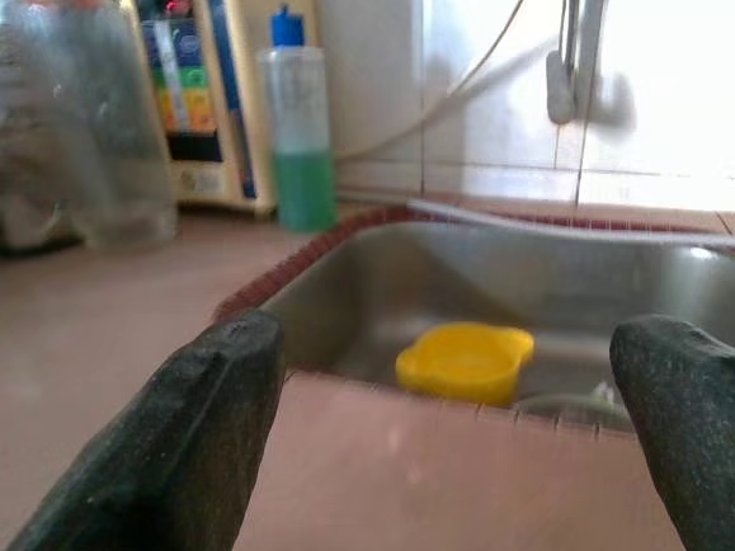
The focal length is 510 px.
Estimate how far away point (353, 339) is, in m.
0.57
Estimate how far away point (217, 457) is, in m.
0.07
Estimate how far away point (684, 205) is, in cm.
57.4
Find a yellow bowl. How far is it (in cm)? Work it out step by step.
Position in the image: (470, 361)
Edge pixels: (407, 349), (518, 370)
Span in the image = sqrt((518 - 407)^2 + (370 - 349)^2) = 113 px
True span ≈ 11.3 cm
Distance from the camera = focal length * true span / span in the image = 510 * 11.3 / 113 = 51.0 cm
